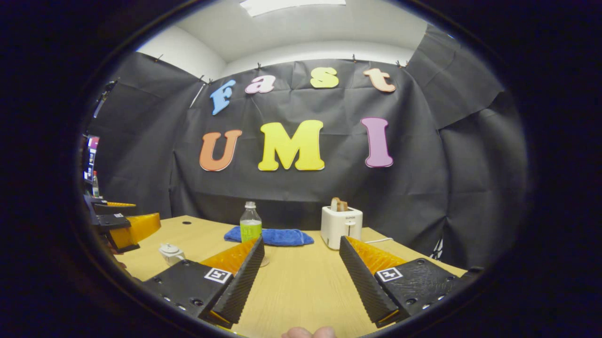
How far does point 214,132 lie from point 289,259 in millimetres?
998

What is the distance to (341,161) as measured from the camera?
2.375 feet

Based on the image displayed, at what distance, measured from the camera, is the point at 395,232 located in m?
0.601

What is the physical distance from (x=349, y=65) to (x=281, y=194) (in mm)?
1252

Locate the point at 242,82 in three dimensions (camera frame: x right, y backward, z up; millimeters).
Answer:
(-522, -1013, 893)

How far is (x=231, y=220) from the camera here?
2.468 ft

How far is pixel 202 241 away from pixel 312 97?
3.508 ft

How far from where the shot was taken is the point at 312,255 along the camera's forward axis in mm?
449

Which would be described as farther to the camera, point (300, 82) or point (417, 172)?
point (300, 82)

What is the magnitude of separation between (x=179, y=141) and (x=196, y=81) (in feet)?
2.845

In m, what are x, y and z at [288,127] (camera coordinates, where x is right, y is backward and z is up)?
(-0.078, -0.824, 0.293)

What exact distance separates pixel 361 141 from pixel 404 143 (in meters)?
0.248

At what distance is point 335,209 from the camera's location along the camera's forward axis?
57.0 cm

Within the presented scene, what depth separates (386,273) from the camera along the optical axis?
5.8cm

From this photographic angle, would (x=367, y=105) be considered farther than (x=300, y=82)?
No

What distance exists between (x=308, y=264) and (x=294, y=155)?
583 millimetres

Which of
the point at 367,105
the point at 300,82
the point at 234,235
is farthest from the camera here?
the point at 300,82

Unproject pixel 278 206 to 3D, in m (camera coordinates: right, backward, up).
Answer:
(-0.121, -0.731, -0.191)

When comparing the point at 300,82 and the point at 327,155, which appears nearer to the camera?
the point at 327,155

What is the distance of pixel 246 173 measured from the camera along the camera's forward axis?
78.9 cm

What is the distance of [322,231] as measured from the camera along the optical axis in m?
0.609

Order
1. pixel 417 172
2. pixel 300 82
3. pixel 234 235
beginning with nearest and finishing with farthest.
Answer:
pixel 234 235
pixel 417 172
pixel 300 82

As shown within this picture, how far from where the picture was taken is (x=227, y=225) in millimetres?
724
